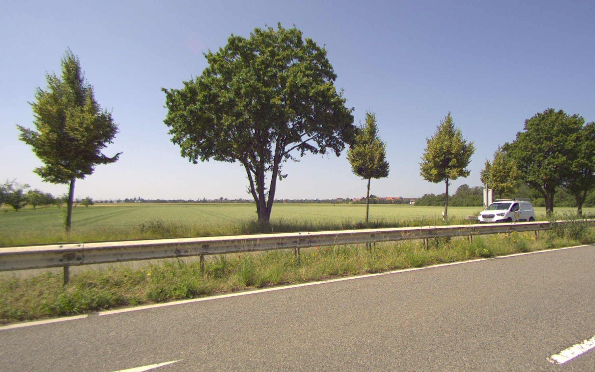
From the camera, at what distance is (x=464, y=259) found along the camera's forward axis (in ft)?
25.0

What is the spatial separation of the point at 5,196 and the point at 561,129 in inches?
3913

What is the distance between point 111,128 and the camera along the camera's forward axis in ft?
61.4

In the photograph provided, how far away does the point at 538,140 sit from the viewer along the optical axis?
1593 inches

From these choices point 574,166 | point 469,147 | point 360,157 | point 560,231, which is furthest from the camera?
point 574,166

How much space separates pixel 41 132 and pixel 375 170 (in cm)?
2202

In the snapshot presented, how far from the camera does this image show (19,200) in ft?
254

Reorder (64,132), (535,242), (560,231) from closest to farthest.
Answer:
(535,242), (560,231), (64,132)

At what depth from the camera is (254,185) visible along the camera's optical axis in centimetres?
2157

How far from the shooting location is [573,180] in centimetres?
4215

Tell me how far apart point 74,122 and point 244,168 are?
9053 mm

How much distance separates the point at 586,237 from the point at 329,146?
13847mm

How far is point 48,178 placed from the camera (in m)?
17.6

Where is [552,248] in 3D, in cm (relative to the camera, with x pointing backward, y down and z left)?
(-945, 177, -752)

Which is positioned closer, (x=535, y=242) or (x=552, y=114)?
(x=535, y=242)

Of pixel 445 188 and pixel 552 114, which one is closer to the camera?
pixel 445 188

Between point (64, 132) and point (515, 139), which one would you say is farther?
point (515, 139)

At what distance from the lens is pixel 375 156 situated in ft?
84.2

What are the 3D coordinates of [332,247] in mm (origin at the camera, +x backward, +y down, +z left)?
(-7538, 1393, -810)

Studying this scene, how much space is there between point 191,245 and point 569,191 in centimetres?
5447

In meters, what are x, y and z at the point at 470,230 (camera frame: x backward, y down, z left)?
(-9.37, 1.23, -5.03)

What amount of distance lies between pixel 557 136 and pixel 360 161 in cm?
2909

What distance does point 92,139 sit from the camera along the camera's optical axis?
59.4 ft
